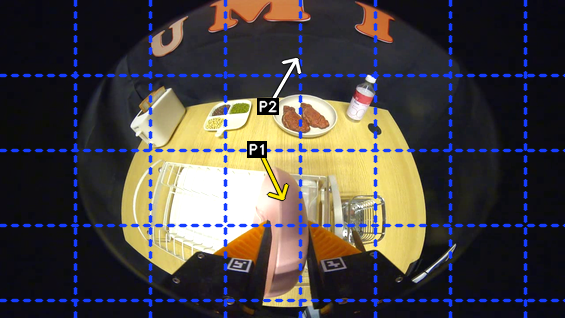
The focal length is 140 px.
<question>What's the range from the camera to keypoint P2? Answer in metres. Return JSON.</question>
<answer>{"answer_m": 0.352}</answer>
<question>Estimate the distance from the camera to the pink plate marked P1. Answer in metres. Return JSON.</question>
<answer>{"answer_m": 0.115}</answer>
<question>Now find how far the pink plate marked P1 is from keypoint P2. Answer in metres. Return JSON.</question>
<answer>{"answer_m": 0.490}</answer>
